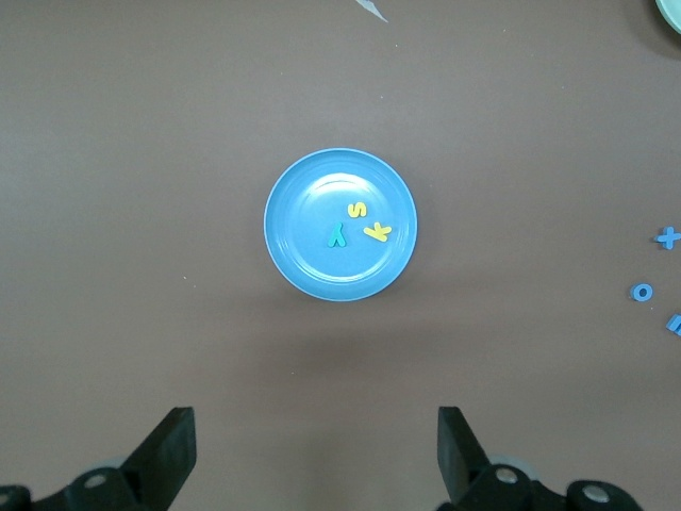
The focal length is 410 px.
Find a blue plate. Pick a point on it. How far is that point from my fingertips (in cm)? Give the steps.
Where the fingertips would meet: pixel (317, 416), depth ~ 16.4 cm
Blue plate: pixel (338, 210), depth ~ 54.4 cm
Ahead = object depth - fingertip depth = 54.4 - 16.4 = 38.0 cm
Right of the fingertips ~ 0.4 cm
Down from the fingertips ~ -12.8 cm
Total distance = sqrt(ahead**2 + right**2 + down**2) = sqrt(38.0**2 + 0.4**2 + (-12.8)**2) = 40.1 cm
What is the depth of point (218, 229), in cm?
56.0
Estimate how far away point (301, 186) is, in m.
0.538
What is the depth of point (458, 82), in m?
0.524
